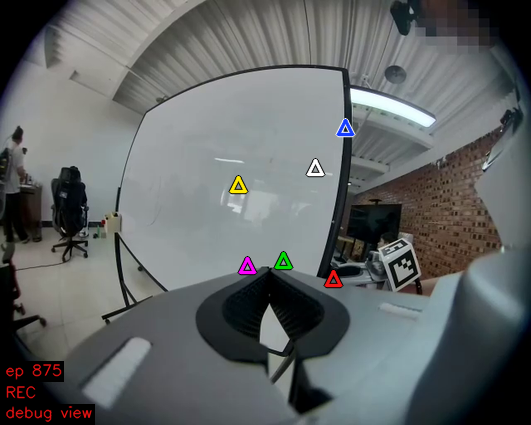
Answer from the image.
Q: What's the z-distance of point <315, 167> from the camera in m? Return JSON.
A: {"value_m": 0.248}
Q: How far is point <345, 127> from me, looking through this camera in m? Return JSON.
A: {"value_m": 0.226}
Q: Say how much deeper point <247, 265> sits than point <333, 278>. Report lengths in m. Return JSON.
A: {"value_m": 0.077}
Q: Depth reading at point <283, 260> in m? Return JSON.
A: {"value_m": 0.271}
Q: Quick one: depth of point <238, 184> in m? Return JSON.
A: {"value_m": 0.295}
